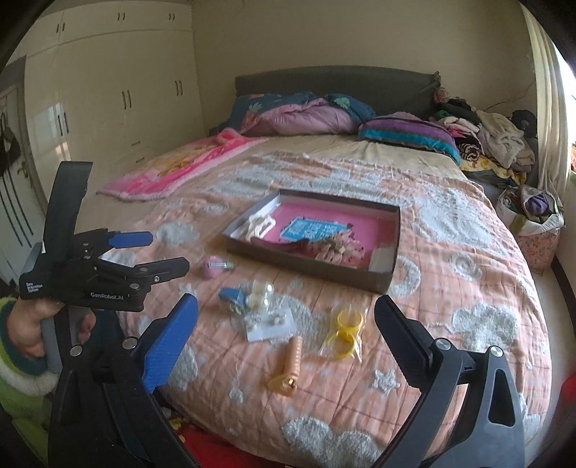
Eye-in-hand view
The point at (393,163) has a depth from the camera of 80.3 centimeters.
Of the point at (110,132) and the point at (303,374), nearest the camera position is the point at (303,374).
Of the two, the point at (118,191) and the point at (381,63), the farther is the point at (381,63).
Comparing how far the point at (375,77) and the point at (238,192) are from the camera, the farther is the point at (375,77).
